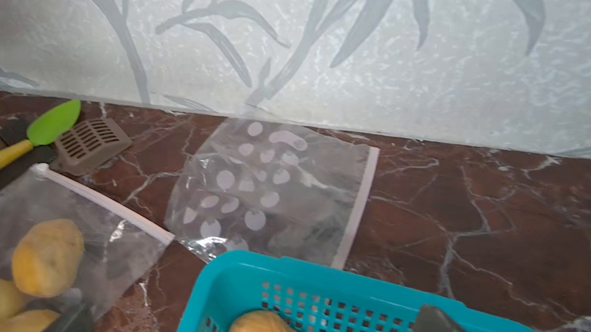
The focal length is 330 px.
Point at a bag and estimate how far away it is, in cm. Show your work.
Position in the image: (273, 186)
Edges: (181, 176), (359, 220)
Span in the image = √((359 - 181)² + (220 - 176)²) = 183 px
Real span ≈ 23.6 cm
Distance = focal length × real span / span in the image = 330 × 23.6 / 183 = 42.6 cm
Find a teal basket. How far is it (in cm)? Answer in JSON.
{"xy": [351, 314], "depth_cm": 26.8}
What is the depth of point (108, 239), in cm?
41.8
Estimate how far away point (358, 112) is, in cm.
52.8
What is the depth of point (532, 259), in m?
0.365
